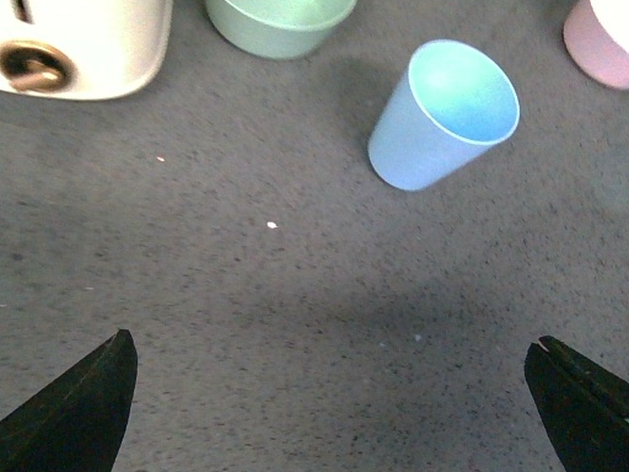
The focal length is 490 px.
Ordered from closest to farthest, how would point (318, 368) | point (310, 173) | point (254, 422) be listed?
point (254, 422), point (318, 368), point (310, 173)

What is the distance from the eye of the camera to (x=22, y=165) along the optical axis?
0.276 metres

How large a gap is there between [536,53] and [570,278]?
0.240 metres

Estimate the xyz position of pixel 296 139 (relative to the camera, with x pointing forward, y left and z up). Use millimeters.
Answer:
(352, 13, 69)

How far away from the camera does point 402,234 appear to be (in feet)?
1.144

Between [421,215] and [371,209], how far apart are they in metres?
0.040

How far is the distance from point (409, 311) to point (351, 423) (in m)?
0.084

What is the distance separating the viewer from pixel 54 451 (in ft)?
0.225

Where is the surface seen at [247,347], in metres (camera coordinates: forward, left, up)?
(0.279, 0.039, -0.064)

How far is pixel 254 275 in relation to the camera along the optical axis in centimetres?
29.8

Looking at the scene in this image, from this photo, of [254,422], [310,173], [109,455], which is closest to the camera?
[109,455]

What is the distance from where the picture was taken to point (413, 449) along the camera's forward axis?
0.936 feet

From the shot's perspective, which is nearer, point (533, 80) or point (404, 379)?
point (404, 379)

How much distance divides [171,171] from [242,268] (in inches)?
3.06

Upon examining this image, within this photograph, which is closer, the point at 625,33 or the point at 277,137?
the point at 277,137

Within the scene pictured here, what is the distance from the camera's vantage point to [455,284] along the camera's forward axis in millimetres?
346

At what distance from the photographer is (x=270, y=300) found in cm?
29.6

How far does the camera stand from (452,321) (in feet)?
1.093

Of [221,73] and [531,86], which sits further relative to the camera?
[531,86]

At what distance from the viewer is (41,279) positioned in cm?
25.5

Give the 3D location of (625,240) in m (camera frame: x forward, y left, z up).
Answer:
(0.419, -0.257, -0.004)

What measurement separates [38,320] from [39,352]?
0.055 ft

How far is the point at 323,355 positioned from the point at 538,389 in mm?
201
